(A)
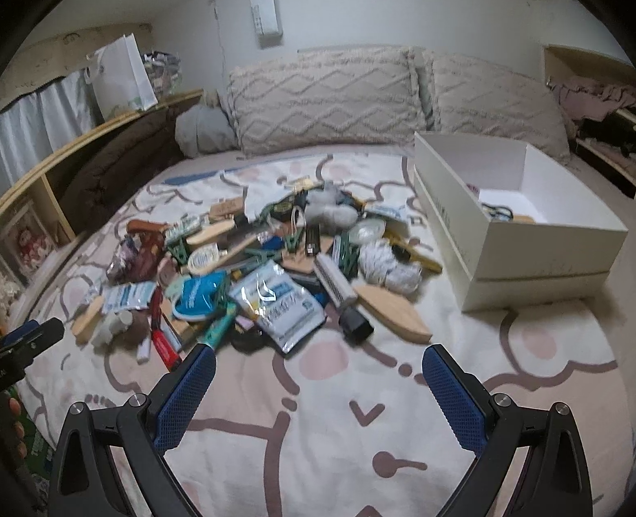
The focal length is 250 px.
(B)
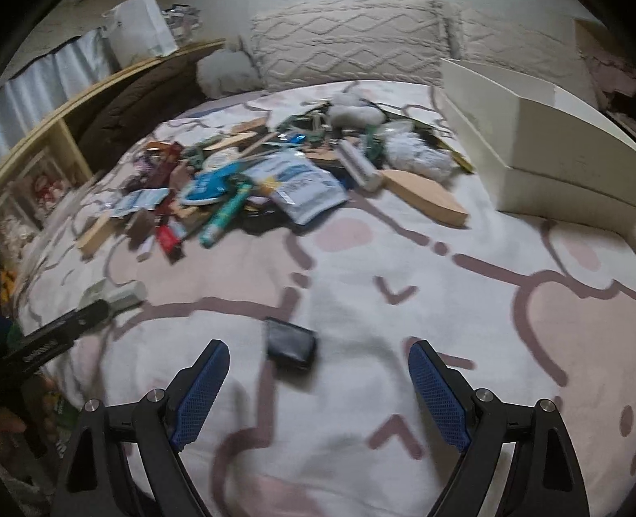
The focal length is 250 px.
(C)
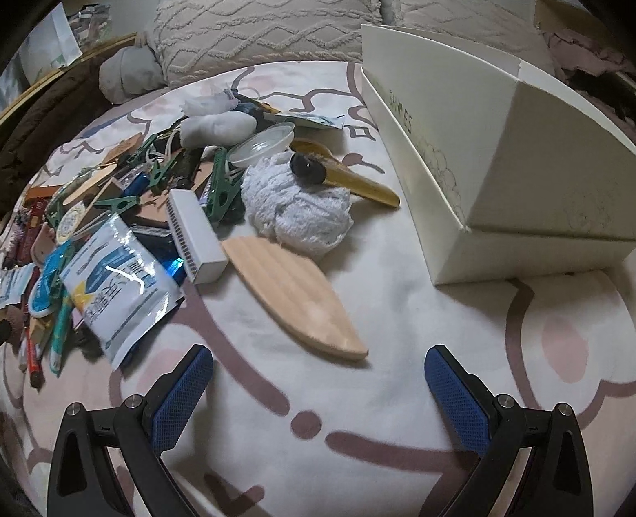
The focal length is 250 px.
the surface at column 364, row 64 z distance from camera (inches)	10
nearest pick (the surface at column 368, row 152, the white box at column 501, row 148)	white box at column 501, row 148
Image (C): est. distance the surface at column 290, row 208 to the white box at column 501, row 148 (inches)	4
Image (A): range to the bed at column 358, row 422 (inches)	7
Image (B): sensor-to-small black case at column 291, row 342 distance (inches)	5
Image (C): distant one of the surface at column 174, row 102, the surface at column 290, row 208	surface at column 174, row 102
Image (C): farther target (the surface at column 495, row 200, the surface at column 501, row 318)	surface at column 501, row 318
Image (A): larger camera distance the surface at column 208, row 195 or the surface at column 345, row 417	surface at column 208, row 195
